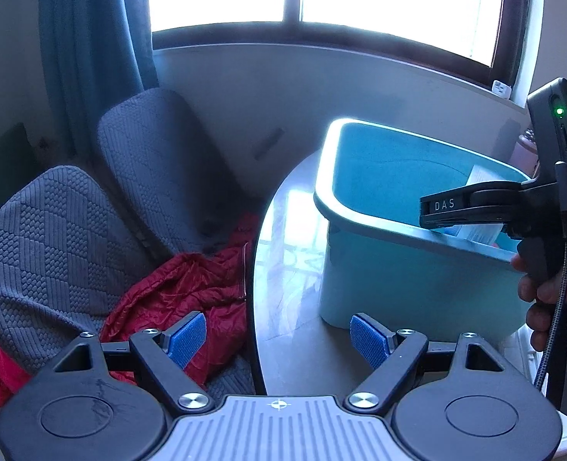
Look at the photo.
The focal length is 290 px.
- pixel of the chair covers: (52,258)
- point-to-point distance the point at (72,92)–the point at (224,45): 46.9 cm.
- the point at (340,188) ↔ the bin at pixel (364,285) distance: 17.8 cm.
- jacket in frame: True.
